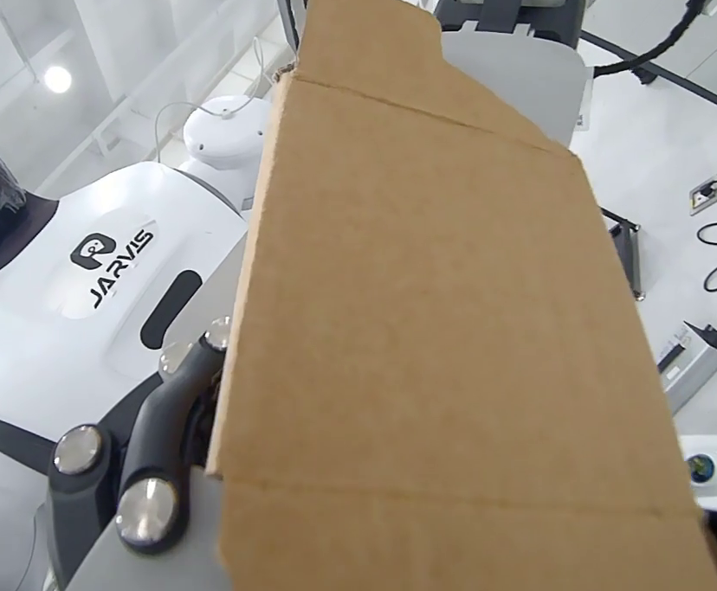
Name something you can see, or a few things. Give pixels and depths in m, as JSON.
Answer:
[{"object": "carton", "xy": [426, 308], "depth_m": 0.069}]

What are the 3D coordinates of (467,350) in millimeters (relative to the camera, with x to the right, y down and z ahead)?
(16, 9, 68)

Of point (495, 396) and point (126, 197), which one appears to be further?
point (126, 197)

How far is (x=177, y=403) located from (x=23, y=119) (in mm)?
5028

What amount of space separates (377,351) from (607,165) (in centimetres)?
257.7

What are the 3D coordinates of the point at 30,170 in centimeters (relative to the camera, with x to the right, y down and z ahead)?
(-338.9, -123.7, 377.3)

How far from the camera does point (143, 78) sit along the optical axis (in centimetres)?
430.8

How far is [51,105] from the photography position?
11.963 feet

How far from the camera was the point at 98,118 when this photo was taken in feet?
13.240

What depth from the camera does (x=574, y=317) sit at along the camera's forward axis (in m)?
0.075

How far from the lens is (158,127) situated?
4.706m

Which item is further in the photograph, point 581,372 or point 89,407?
point 89,407

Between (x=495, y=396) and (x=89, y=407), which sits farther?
(x=89, y=407)

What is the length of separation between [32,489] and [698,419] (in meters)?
1.469

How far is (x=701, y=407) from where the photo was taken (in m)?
1.212

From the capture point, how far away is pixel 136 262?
0.310m

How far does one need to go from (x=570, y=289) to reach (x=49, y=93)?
5.120 metres

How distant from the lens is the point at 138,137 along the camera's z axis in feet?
15.039
